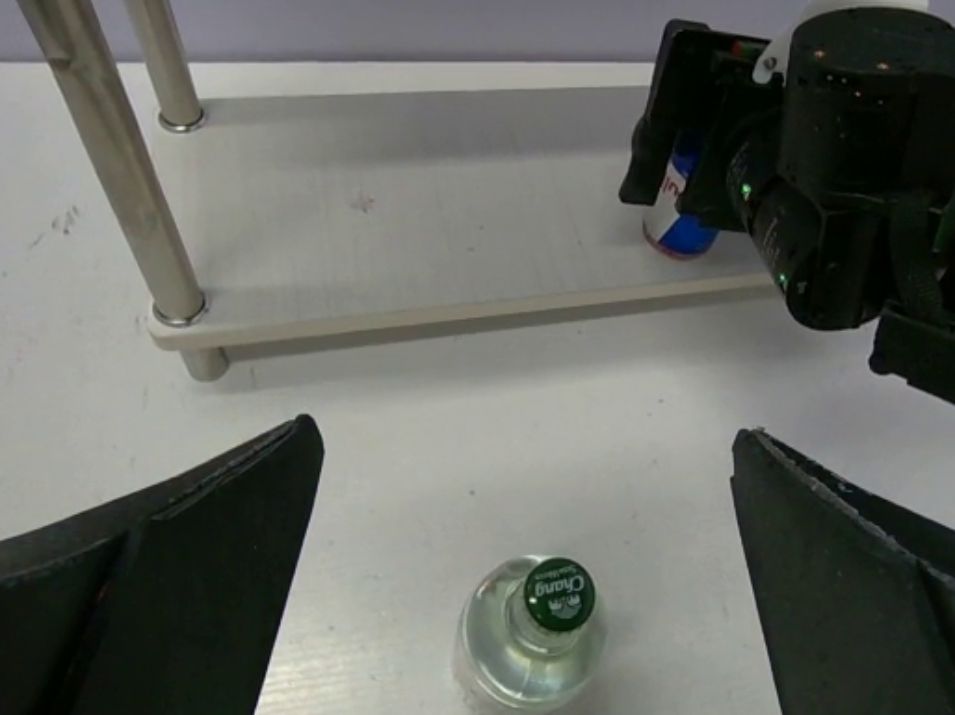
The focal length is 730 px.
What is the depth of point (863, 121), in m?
0.248
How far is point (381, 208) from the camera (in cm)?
47.9
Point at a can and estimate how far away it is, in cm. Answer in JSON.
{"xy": [677, 234], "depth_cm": 48.2}
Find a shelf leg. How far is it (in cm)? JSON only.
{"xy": [116, 155], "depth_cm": 30.8}
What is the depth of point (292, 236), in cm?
45.4
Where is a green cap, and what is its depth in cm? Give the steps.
Pixel: (558, 591)
Endpoints: (534, 569), (586, 621)
Size in pixels = √((586 − 534)² + (621 − 569)²) = 74 px
Actual size ≈ 2.7 cm
Distance = focal length × actual size ÷ size in pixels = 730 × 2.7 ÷ 74 = 26.6 cm
